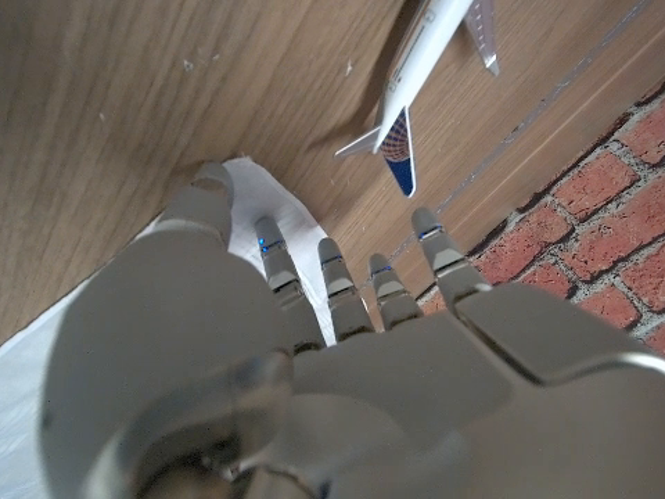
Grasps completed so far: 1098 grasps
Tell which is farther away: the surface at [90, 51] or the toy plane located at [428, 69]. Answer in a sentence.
Measured from the camera, the farther of the surface at [90, 51] and the toy plane located at [428, 69] is the toy plane located at [428, 69].
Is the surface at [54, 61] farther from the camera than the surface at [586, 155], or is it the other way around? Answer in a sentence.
Of the two, the surface at [54, 61] and the surface at [586, 155], the farther is the surface at [586, 155].
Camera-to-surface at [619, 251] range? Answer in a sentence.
From where the picture was taken, the surface at [619, 251] is about 0.470 metres away.
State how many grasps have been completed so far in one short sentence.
So far, 1098 grasps have been completed.
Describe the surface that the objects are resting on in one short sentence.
The objects are on a brown surface with a wood grain.
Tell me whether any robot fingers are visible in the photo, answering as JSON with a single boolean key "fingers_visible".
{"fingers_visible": true}
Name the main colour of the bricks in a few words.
Reddish orange
